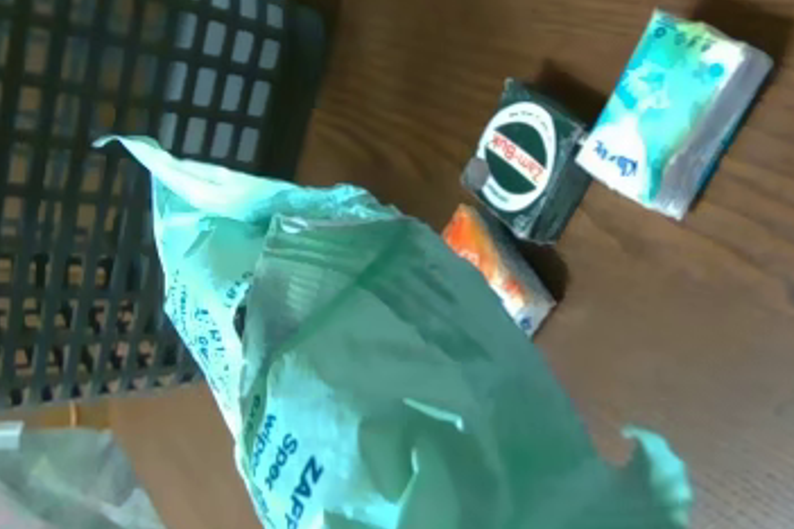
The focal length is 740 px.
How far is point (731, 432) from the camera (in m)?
0.303
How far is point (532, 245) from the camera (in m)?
0.393
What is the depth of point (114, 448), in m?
1.003
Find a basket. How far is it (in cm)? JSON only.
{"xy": [80, 30], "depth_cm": 45.6}
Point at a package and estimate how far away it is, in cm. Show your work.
Location: (657, 141)
Endpoints: (629, 195), (717, 32)
Apparent size = sqrt((717 - 629)**2 + (195 - 32)**2) = 185 px
Real size ~ 7.1 cm
Distance from the camera = focal length * real size / apparent size = 740 * 7.1 / 185 = 28.4 cm
